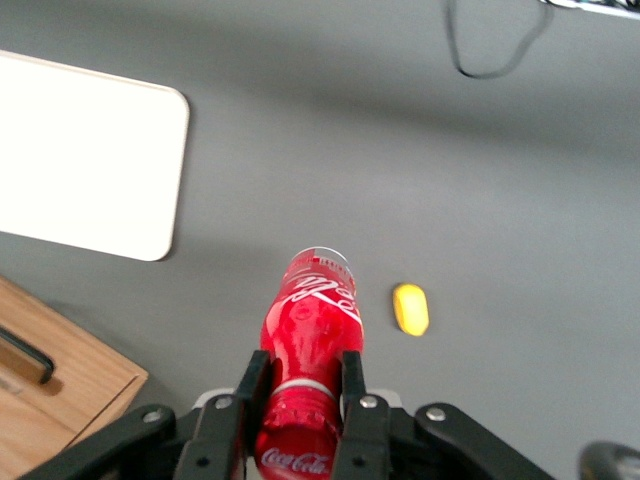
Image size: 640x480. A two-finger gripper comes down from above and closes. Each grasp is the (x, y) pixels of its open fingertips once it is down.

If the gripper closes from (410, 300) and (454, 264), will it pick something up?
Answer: No

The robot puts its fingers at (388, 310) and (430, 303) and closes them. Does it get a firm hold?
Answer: Yes

